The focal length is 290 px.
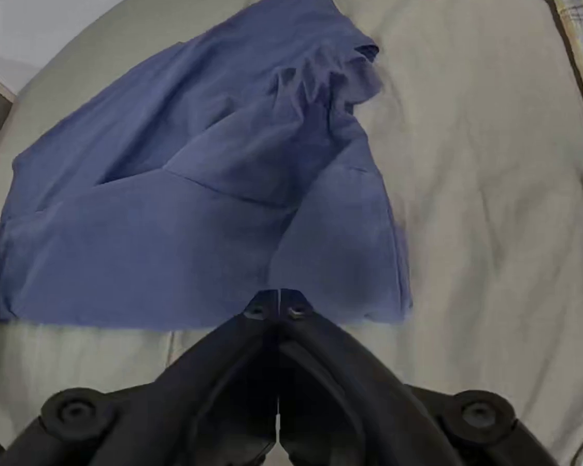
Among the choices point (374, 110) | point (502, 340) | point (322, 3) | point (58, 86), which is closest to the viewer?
point (502, 340)

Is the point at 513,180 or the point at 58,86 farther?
the point at 58,86

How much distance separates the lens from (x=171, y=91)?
25.7cm

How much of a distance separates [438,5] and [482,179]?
205 millimetres

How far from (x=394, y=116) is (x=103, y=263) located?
0.849 ft

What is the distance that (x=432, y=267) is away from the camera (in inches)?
6.56

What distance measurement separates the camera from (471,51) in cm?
19.2

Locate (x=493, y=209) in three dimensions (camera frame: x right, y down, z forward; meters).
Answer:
(0.129, -0.009, 0.161)

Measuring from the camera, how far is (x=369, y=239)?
172 mm

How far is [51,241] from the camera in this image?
0.218m

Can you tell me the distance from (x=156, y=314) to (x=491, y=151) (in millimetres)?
265

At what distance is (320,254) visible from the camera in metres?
0.179

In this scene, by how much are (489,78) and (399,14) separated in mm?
121

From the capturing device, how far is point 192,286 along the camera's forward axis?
0.639ft

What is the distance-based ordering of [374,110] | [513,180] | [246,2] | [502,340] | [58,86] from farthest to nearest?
[58,86]
[246,2]
[374,110]
[513,180]
[502,340]

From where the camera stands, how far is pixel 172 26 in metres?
0.372

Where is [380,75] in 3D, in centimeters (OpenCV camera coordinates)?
(7.7, -12.9, 21.5)

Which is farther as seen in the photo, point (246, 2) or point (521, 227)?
point (246, 2)

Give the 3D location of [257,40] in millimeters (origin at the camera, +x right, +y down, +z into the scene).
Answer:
(-32, -186, 242)

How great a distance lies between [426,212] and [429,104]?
0.087 metres

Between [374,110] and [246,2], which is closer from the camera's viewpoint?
[374,110]

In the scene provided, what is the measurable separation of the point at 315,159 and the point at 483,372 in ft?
0.588

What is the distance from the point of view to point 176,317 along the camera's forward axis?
195 mm
